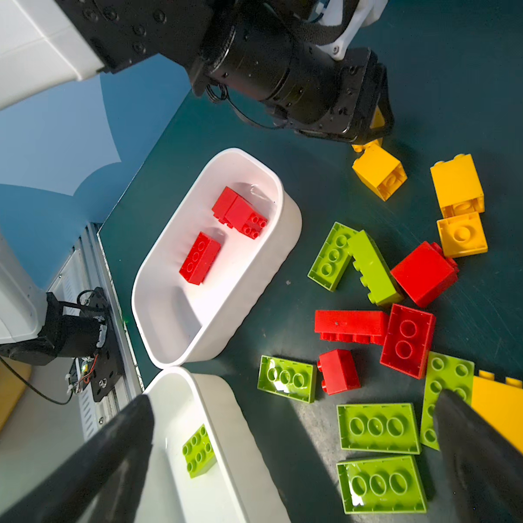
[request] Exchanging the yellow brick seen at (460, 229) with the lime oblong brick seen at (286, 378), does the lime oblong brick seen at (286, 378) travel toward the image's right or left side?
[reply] Right.
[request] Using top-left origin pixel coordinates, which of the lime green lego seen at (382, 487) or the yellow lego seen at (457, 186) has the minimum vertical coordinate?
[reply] The yellow lego.
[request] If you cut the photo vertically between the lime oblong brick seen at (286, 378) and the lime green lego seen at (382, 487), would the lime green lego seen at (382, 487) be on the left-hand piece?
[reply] No.
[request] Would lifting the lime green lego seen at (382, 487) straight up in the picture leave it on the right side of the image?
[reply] Yes.
